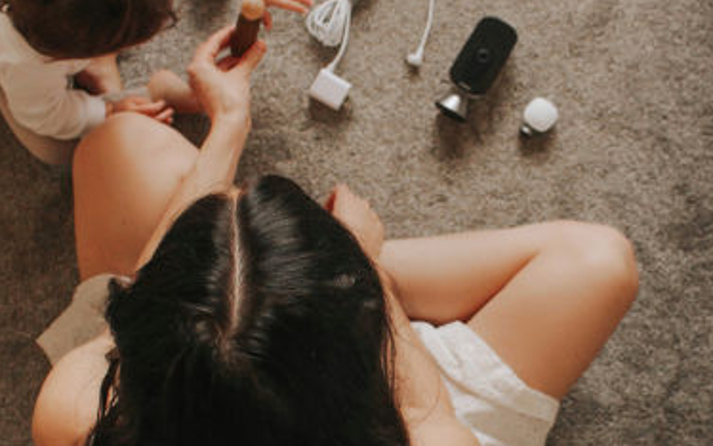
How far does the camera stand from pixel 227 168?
3.56ft

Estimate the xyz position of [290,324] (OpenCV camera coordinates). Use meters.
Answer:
(-0.05, 0.07, 0.62)

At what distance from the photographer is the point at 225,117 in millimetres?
1114

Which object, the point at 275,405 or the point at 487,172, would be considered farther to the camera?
the point at 487,172

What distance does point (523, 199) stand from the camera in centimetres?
121

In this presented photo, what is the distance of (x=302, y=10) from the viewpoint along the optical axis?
3.96 feet

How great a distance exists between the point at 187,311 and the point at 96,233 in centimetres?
52

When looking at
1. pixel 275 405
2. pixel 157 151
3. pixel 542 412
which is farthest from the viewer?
pixel 157 151

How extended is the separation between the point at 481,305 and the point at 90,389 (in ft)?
1.48

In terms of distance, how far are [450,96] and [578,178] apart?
0.22m

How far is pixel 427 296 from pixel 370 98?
0.35m

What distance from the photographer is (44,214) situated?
1.27m

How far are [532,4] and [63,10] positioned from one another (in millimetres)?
639

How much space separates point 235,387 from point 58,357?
0.63m

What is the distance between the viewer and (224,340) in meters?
0.61

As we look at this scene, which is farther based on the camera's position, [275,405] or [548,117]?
[548,117]

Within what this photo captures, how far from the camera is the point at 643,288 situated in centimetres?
117

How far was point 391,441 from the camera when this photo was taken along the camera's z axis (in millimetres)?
711

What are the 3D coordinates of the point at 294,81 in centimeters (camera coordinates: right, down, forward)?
(-9, -20, 126)

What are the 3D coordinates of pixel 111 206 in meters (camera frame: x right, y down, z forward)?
(-0.29, -0.02, 1.08)

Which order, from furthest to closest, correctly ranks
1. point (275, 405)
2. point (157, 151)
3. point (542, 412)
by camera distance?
1. point (157, 151)
2. point (542, 412)
3. point (275, 405)

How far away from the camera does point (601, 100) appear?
122 cm

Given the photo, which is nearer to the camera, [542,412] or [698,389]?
[542,412]
